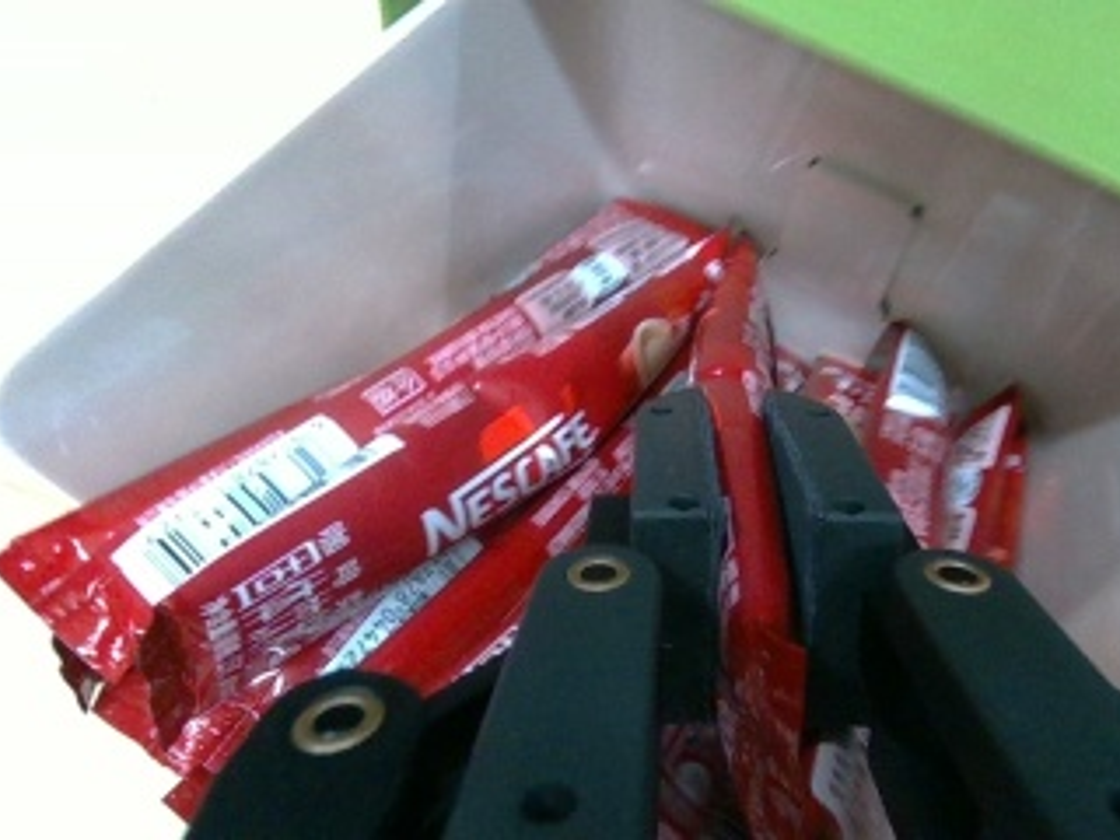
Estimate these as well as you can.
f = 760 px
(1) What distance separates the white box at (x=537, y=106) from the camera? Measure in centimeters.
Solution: The white box at (x=537, y=106) sits 15.3 cm from the camera.
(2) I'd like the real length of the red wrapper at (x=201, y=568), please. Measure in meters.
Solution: The actual length of the red wrapper at (x=201, y=568) is close to 0.123 m.
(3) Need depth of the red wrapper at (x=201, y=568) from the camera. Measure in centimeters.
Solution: The red wrapper at (x=201, y=568) has a depth from the camera of 10.0 cm.
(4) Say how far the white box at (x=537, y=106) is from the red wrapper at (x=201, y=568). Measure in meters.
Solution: The real-world distance between the white box at (x=537, y=106) and the red wrapper at (x=201, y=568) is approximately 0.105 m.
